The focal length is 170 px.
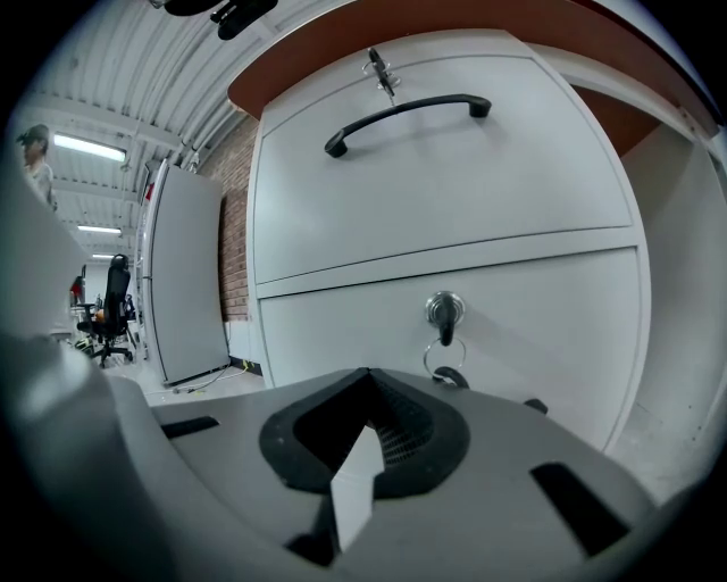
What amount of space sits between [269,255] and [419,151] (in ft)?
0.446

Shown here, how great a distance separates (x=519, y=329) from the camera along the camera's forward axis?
68mm

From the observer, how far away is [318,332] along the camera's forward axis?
0.114 metres

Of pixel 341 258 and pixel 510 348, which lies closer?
pixel 510 348

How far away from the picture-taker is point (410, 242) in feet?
0.297

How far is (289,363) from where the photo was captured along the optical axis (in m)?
0.127

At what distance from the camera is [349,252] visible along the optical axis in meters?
0.104

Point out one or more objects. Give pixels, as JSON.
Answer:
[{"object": "desk drawer", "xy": [546, 318]}]

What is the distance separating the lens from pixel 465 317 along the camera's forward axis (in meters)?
0.079

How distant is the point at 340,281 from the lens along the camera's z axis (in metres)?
0.107

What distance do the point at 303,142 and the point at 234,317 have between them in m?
1.431

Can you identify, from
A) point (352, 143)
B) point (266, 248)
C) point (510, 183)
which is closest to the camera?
point (510, 183)

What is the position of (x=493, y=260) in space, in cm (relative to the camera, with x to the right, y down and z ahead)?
(6.3, -1.3, 7.4)

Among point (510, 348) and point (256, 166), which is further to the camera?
point (256, 166)

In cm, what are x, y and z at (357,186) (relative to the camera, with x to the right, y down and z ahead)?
(-0.6, -6.5, 10.2)

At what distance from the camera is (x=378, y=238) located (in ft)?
0.319

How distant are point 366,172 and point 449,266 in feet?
0.260
